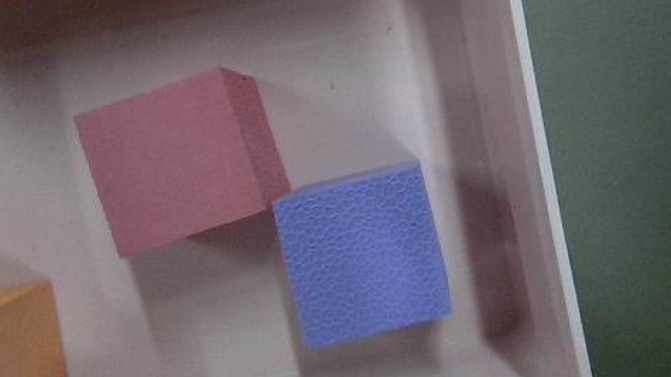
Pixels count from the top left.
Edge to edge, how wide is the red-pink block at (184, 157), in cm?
around 7.8 centimeters
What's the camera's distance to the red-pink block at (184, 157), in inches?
around 10.3 inches
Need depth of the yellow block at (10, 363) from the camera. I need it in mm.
around 289 millimeters
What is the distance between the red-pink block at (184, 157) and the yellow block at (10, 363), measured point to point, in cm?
around 13.0 centimeters
